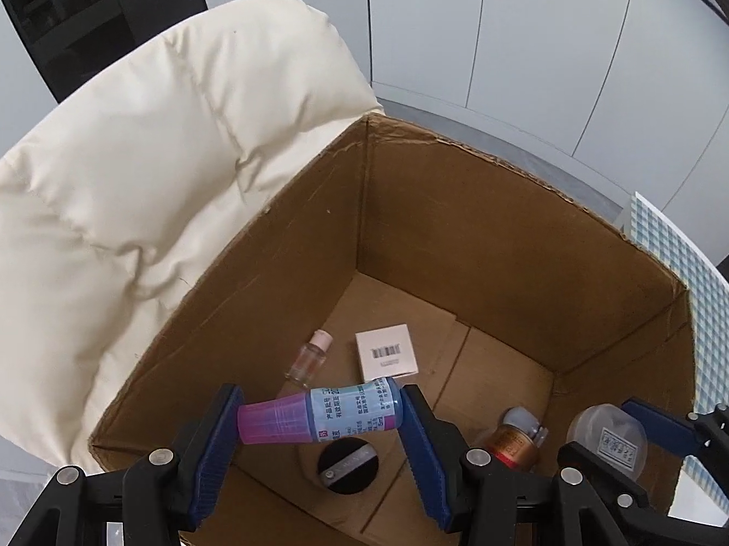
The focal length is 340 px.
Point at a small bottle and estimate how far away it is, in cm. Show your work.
Pixel: (312, 355)
Endpoints: (296, 383), (325, 331)
Span in the image = √((325 - 296)² + (383 - 331)²) = 60 px
True span ≈ 6.2 cm
Distance = focal length · true span / span in the image = 340 · 6.2 / 60 = 35.1 cm
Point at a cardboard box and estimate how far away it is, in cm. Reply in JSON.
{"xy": [524, 301], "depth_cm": 27.8}
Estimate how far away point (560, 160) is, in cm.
100.4
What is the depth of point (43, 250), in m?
0.19
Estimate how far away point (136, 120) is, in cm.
22.2
